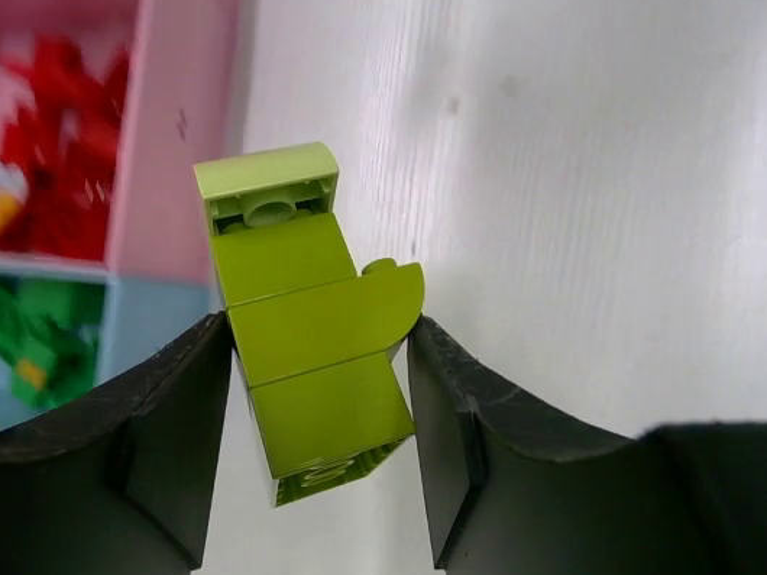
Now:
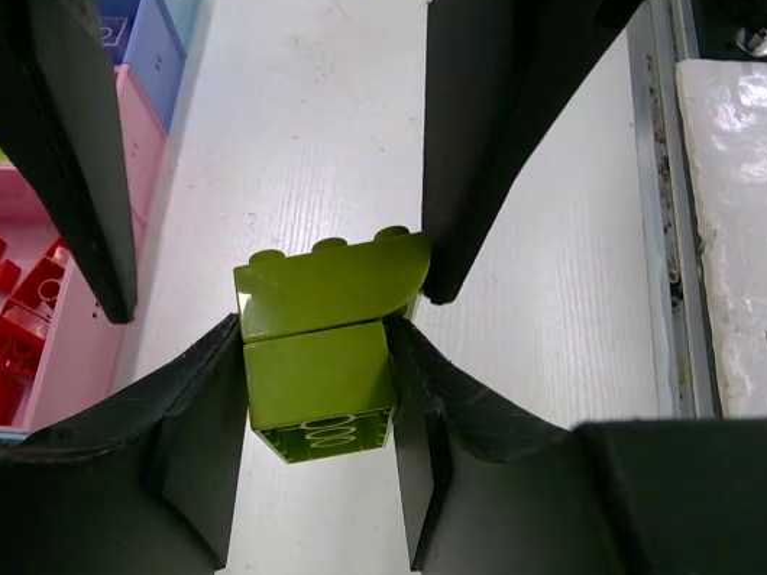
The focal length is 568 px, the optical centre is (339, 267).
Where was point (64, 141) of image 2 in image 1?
moved
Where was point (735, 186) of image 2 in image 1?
out of view
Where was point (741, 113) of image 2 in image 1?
out of view
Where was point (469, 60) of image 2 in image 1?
moved
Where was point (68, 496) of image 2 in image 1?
on the gripper
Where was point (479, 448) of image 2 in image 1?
on the gripper
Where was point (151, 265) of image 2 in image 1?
[246, 66]
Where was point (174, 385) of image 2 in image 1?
on the gripper
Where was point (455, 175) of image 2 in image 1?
moved
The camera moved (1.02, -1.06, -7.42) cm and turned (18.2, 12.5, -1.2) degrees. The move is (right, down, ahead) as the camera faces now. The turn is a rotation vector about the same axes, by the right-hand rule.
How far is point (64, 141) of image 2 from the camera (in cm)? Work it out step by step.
Match in image 1: it moved, so can't triangulate
Depth ~ 9.4 cm
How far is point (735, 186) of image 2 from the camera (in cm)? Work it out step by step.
Match in image 1: out of view, so can't triangulate
Depth ~ 37.1 cm
